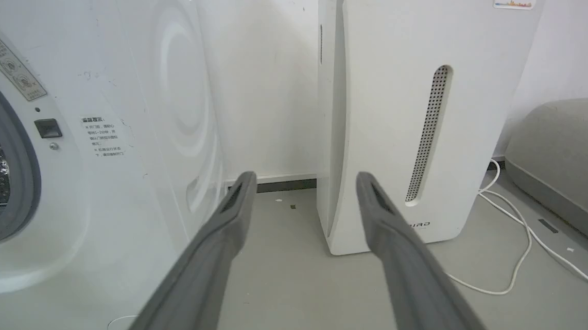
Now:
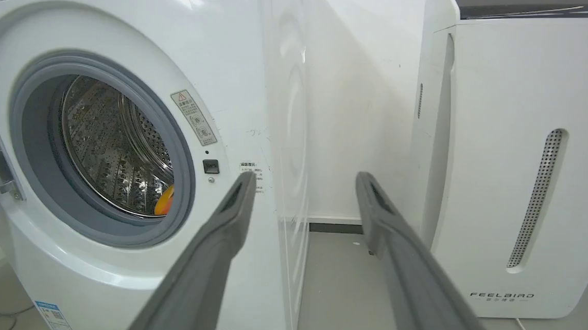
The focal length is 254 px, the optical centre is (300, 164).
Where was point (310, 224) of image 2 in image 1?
[228, 189]
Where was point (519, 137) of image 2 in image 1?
[409, 76]
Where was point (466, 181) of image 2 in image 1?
[364, 124]
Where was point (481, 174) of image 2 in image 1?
[377, 116]
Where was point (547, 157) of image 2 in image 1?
[435, 94]
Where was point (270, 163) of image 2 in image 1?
[122, 115]
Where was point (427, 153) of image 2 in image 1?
[329, 99]
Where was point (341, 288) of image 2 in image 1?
[263, 246]
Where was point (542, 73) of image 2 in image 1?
[428, 7]
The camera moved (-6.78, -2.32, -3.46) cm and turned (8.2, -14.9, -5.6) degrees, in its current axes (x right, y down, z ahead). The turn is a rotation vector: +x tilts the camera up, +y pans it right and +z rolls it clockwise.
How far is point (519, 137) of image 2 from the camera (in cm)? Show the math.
Match in image 1: (409, 76)
Lens distortion: too large to triangulate
Depth ~ 43.0 cm
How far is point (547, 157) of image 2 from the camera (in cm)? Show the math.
Match in image 1: (435, 94)
Lens distortion: too large to triangulate
Depth ~ 44.6 cm
